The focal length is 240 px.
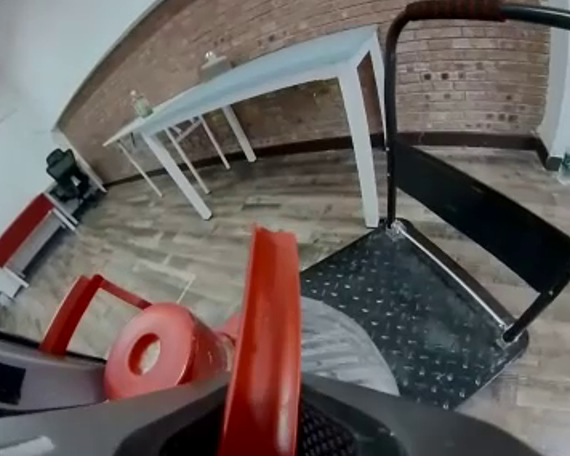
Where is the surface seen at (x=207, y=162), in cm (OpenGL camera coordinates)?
(-75.3, 65.5, -225.6)

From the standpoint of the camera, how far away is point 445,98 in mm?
1140

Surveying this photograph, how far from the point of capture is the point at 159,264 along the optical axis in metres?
1.419

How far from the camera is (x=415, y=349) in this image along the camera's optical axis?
0.520 metres

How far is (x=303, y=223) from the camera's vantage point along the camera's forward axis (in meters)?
1.246

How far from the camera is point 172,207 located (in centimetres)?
193.8

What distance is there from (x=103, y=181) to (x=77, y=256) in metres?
2.004

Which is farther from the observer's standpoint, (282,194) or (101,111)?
(101,111)

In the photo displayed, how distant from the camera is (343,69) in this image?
2.085ft

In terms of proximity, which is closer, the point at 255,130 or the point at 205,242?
the point at 205,242

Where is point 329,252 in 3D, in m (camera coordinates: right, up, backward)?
(0.197, -0.105, -1.057)

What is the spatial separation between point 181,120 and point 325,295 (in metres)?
0.965

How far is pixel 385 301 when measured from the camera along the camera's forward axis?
0.640 metres

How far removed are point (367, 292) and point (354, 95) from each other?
600 mm

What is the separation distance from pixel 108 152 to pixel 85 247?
145.5 cm

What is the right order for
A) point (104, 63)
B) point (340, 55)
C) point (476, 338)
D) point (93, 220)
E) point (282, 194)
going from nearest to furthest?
point (476, 338), point (340, 55), point (282, 194), point (104, 63), point (93, 220)

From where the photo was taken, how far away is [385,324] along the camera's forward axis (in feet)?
1.951

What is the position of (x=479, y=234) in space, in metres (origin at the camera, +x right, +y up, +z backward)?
(0.402, -0.005, -0.425)

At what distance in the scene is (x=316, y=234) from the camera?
1.161m

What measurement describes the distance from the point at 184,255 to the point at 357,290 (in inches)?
43.09

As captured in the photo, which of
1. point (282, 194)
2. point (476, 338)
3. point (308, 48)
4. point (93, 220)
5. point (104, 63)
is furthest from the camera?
point (93, 220)

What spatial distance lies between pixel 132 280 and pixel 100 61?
2.030 metres
